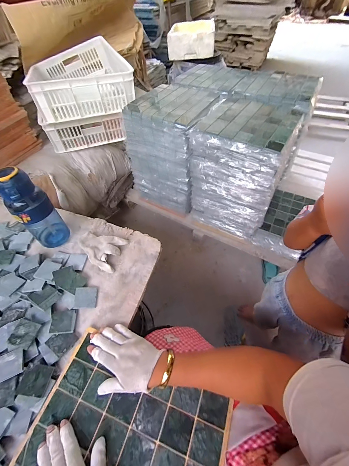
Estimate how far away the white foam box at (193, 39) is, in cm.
134.0
